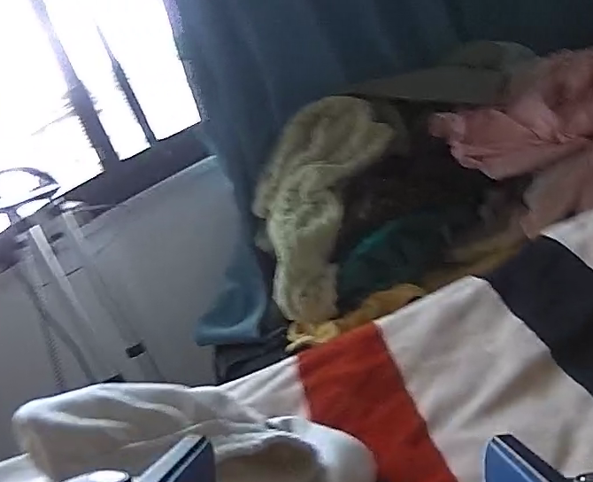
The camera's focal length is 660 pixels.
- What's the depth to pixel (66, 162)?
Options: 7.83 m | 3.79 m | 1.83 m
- 1.83 m
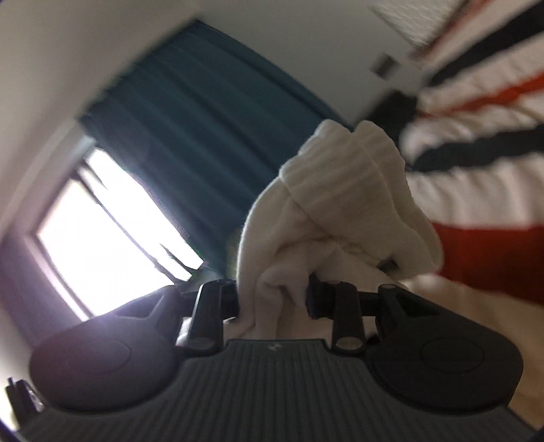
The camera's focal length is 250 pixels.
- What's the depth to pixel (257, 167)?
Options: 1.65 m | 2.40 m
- 1.65 m
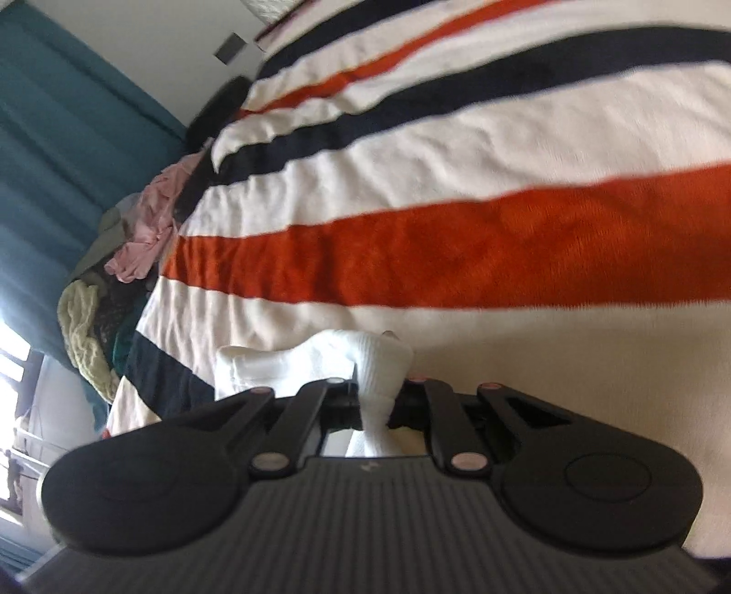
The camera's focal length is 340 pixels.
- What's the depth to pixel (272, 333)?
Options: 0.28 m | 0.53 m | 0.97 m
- 0.28 m
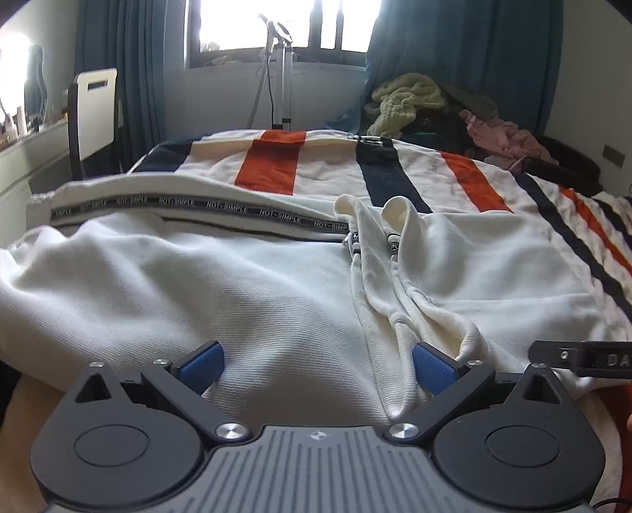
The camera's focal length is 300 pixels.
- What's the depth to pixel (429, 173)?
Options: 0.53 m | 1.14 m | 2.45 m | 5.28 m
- 0.53 m
